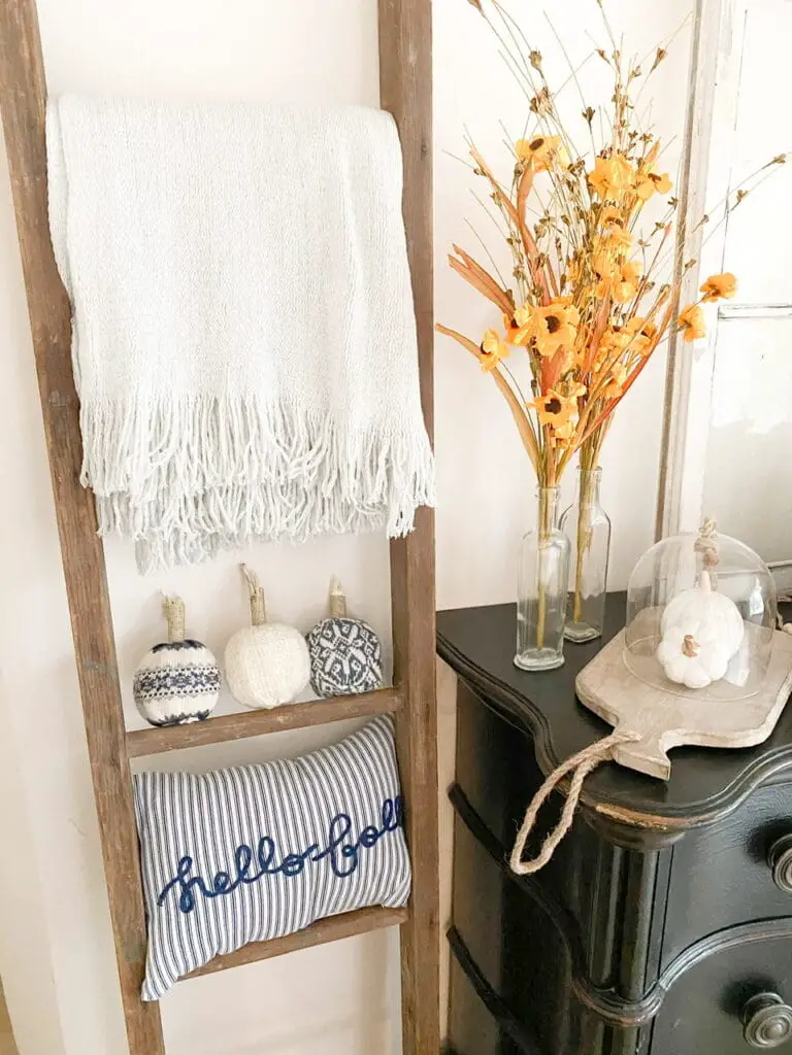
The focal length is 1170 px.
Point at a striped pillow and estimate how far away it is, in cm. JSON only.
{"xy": [267, 850], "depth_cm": 155.6}
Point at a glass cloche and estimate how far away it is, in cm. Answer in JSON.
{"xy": [700, 617], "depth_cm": 143.0}
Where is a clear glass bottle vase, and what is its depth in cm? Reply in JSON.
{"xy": [541, 588], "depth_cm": 154.4}
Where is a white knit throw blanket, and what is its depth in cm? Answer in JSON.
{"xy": [237, 320], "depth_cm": 136.4}
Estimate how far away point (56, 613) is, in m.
1.535
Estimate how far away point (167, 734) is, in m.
1.495
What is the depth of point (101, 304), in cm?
130.6
